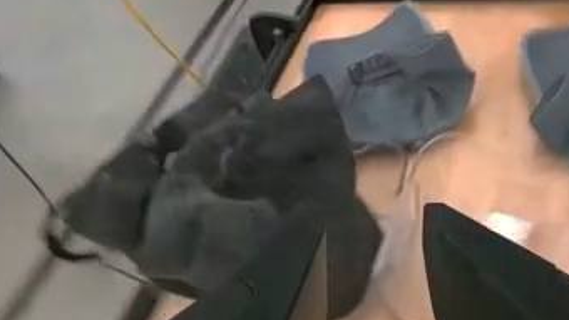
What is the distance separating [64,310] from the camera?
1.737 m

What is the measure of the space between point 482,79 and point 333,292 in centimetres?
32.7

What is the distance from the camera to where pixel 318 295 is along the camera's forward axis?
0.087m

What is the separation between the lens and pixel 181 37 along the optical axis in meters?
2.485

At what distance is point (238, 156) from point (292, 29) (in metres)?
0.362

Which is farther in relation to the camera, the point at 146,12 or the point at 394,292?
the point at 146,12

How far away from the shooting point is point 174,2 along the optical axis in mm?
2718

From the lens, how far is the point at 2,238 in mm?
2047

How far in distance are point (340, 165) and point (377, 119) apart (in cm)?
17.4

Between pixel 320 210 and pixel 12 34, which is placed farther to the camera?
pixel 12 34

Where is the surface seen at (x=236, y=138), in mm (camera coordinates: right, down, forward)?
(-39, -19, 457)

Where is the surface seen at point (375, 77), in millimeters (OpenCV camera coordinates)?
(109, -98, 636)

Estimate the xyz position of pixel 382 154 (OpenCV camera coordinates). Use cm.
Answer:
(10.8, -0.6, 58.9)

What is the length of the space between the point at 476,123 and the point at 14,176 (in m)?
2.127

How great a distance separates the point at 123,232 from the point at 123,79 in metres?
2.123

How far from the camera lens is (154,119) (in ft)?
7.188

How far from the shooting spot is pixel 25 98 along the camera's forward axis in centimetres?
262.6

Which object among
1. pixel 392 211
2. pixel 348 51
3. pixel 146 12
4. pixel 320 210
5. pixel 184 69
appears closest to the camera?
pixel 320 210

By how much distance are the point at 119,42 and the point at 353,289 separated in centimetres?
248.3

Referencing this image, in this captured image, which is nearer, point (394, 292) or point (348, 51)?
point (394, 292)

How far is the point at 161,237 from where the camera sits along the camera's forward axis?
0.412m

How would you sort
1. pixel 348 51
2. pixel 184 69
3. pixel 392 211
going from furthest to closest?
pixel 184 69
pixel 348 51
pixel 392 211

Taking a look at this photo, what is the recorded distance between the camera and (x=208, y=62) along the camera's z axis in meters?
2.282
